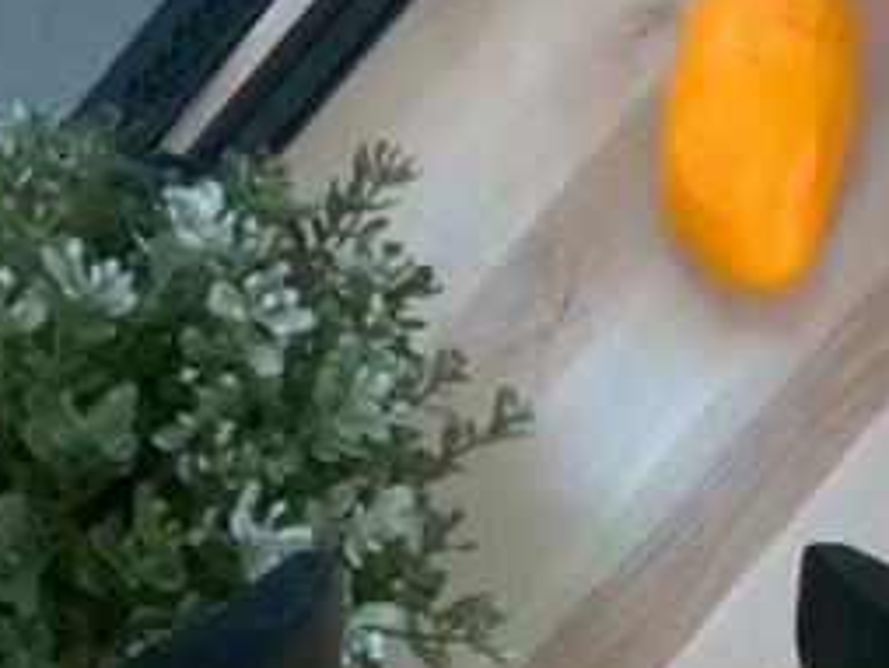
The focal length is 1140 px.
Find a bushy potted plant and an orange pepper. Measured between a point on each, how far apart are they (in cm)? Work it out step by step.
Bushy potted plant: pixel (89, 389), depth ≈ 20.9 cm
Orange pepper: pixel (757, 117), depth ≈ 34.1 cm
Gap in the image plane ≈ 17.8 cm
Depth gap = 34.1 − 20.9 = 13.2 cm
Distance = √(gap in the image plane² + depth gap²) = √(17.8² + 13.2²) = 22.2 cm
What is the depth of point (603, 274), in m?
0.392
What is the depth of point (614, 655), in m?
0.367
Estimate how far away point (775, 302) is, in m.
0.377
